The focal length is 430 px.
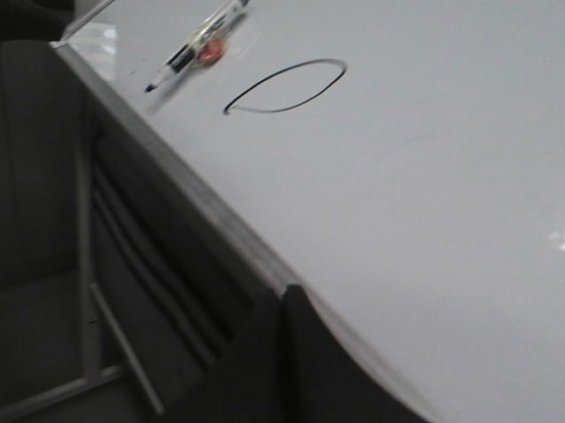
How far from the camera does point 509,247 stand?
234mm

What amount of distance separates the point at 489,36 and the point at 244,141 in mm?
195

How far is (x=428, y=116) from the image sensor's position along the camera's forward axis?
295 mm

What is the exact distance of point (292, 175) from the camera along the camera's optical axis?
1.022 ft

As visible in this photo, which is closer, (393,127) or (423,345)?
(423,345)

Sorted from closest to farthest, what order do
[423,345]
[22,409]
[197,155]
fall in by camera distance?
[423,345]
[197,155]
[22,409]

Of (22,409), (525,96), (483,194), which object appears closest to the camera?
(483,194)

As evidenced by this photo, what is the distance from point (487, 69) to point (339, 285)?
0.181m

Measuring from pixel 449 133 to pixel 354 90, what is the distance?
84 millimetres

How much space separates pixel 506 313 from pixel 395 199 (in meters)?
0.089

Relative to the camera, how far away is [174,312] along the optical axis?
48.7 cm

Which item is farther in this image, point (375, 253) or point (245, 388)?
point (375, 253)

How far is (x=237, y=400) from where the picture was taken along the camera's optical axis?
6.5 centimetres

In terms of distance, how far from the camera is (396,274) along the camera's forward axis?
248mm

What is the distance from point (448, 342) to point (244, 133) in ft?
0.706

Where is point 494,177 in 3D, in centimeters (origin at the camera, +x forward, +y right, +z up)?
(25.7, 12.3, 1.5)

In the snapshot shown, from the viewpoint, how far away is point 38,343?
1149 millimetres

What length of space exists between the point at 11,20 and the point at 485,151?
0.423 meters

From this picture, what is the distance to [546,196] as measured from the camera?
0.241m

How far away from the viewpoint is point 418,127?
0.963 ft

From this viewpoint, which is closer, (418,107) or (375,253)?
(375,253)

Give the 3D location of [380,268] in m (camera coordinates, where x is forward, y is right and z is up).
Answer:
(0.254, 0.056, -0.039)

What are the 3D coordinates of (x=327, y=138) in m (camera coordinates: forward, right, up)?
(0.317, 0.030, 0.047)
